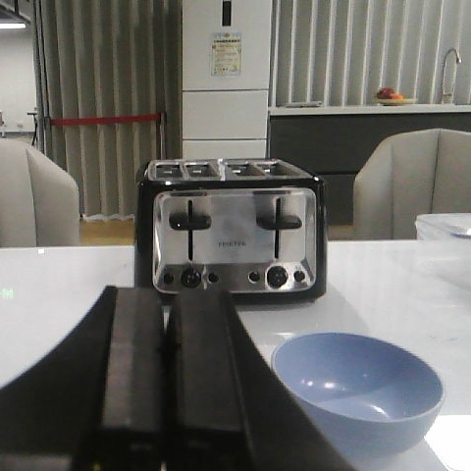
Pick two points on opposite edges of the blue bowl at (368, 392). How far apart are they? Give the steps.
Real size ≈ 12.9 cm
Edge pixels: (323, 332), (411, 445)
Size in pixels = √((411 − 323)² + (445 − 332)²) = 143 px
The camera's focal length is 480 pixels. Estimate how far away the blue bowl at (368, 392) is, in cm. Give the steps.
Depth = focal length × real size / size in pixels = 480 × 12.9 / 143 = 43.3 cm
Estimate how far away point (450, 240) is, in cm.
71.9
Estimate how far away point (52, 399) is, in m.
0.07
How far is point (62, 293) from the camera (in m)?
0.72
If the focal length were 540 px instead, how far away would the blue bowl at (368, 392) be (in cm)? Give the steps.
Depth = focal length × real size / size in pixels = 540 × 12.9 / 143 = 48.7 cm
